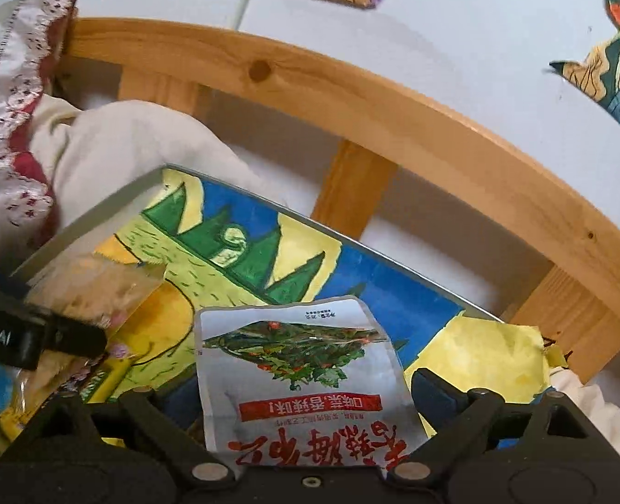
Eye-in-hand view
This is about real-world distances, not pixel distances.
Work out how far the spot at pixel (x=183, y=62) is from the spot at pixel (x=398, y=144).
21 cm.
Judging from the image, how far is the spot at pixel (x=184, y=257) from the spot at pixel (x=336, y=478)?
22 cm.
Which of these two is further from the camera: the spot at pixel (x=184, y=257), the spot at pixel (x=336, y=478)?
The spot at pixel (x=184, y=257).
Is it the spot at pixel (x=527, y=298) or the spot at pixel (x=183, y=62) that's farther from the camera?
The spot at pixel (x=183, y=62).
Is the spot at pixel (x=398, y=144) nearer than 10 cm to the camera or not?
Nope.
Checking: how far is the spot at pixel (x=183, y=270) from my camera right now?
24 cm.
Quick check: how far is the spot at pixel (x=183, y=270) from the spot at pixel (x=552, y=371)?
28 cm.
Say the depth of the spot at pixel (x=552, y=371).
19 cm.
